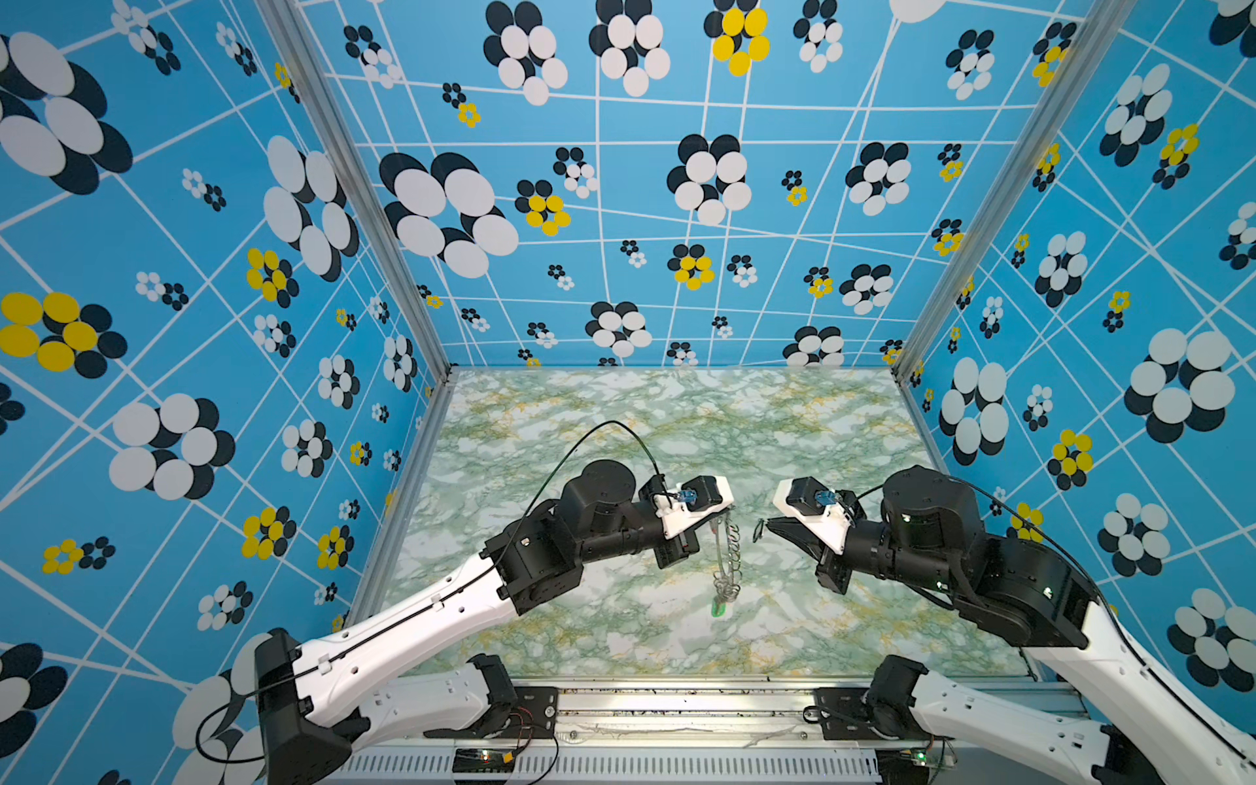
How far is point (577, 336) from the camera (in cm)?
118.8
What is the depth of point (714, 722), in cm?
74.8
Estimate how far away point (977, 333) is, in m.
0.99
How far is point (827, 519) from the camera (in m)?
0.48
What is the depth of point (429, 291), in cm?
108.3
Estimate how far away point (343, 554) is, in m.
0.88
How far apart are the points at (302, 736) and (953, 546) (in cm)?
56.1
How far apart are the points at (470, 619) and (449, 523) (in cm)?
56.3
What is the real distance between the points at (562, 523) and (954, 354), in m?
0.99
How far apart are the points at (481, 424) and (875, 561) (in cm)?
88.6
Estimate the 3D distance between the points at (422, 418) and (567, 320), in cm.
43.1
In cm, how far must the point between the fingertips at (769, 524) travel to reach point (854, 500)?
10.8
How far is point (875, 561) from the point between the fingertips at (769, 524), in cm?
14.0
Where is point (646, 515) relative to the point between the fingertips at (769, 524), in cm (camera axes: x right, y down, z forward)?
-15.6, -2.5, -6.0
